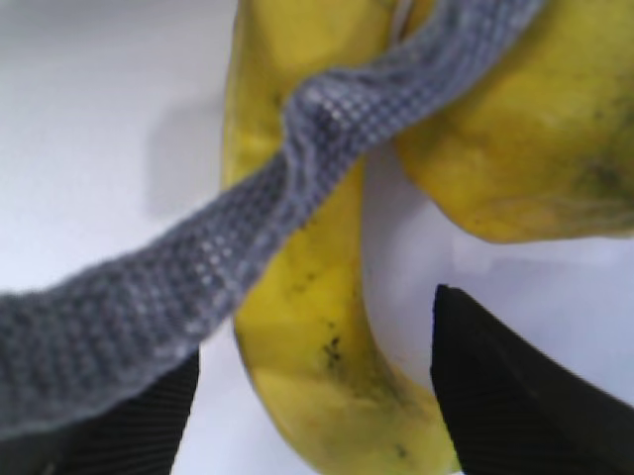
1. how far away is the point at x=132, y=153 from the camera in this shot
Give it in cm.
around 13.8 cm
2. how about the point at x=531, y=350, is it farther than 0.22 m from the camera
no
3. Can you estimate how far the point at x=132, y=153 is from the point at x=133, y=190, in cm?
around 1.1 cm
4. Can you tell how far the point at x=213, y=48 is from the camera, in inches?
around 5.3 in
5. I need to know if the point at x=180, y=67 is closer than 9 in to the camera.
yes
